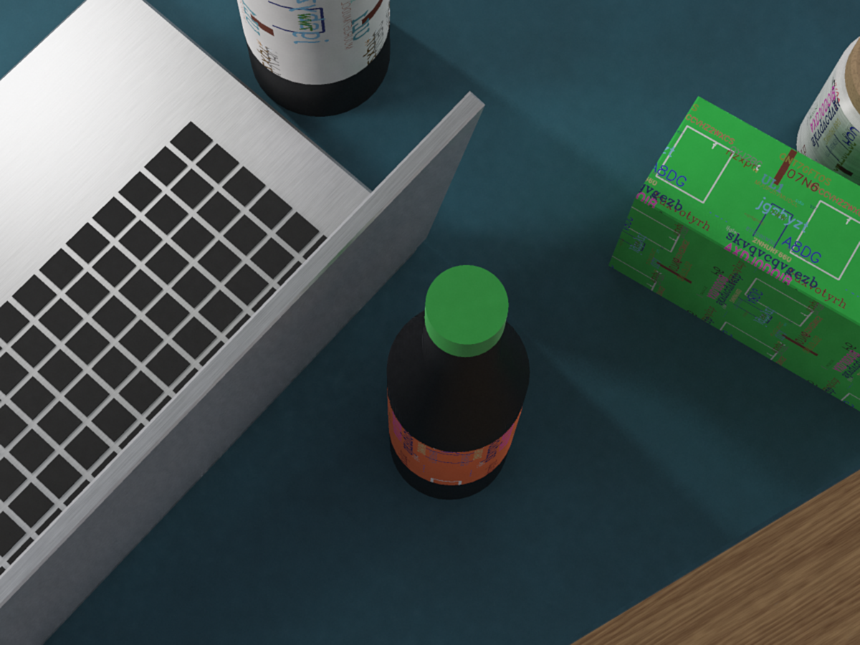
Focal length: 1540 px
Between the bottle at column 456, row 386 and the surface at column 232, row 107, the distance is 0.277 m.
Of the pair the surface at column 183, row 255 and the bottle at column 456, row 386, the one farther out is the surface at column 183, row 255.
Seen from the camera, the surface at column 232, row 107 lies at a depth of 0.815 m.
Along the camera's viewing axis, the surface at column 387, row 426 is 0.779 m out.
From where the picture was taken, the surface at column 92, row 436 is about 0.762 m away.
